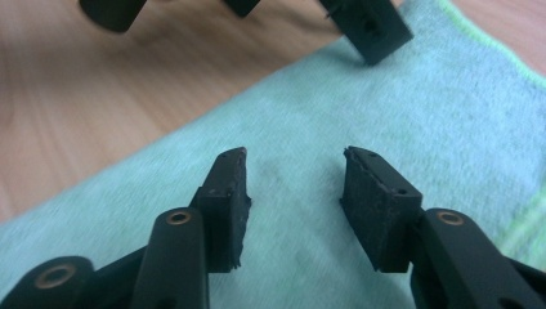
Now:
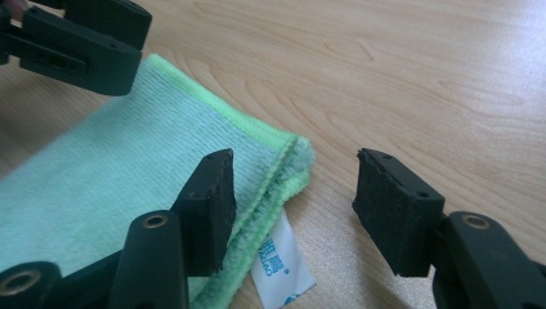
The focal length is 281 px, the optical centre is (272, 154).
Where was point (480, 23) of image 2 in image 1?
out of view
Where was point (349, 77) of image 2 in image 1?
out of view
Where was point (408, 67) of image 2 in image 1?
out of view
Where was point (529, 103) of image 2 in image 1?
out of view
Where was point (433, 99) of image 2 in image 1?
out of view
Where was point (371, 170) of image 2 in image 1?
on the gripper
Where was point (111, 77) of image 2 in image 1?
moved
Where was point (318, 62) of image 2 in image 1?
out of view
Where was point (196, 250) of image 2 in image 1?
on the gripper
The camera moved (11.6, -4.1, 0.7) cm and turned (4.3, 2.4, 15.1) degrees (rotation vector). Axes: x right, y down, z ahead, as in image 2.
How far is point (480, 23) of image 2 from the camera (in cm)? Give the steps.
Match in image 1: out of view, so can't triangulate
Depth ~ 16.8 cm
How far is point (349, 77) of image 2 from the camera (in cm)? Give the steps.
Match in image 1: out of view, so can't triangulate
Depth ~ 15.6 cm
